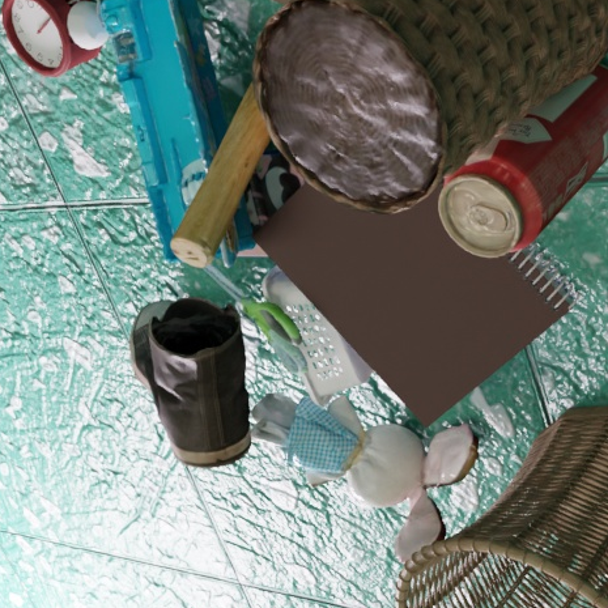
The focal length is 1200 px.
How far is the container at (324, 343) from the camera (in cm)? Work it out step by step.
Edges: (265, 274), (362, 383)
Actual size ≈ 12.5 cm
Size in pixels = √((362 − 265)² + (383 − 274)²) = 146 px
Depth = focal length × actual size / size in pixels = 1200 × 12.5 / 146 = 102.7 cm
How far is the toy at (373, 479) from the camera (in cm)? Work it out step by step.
Edges: (269, 393), (443, 537)
Actual size ≈ 20.3 cm
Size in pixels = √((443 − 269)² + (537 − 393)²) = 226 px
Depth = focal length × actual size / size in pixels = 1200 × 20.3 / 226 = 107.8 cm
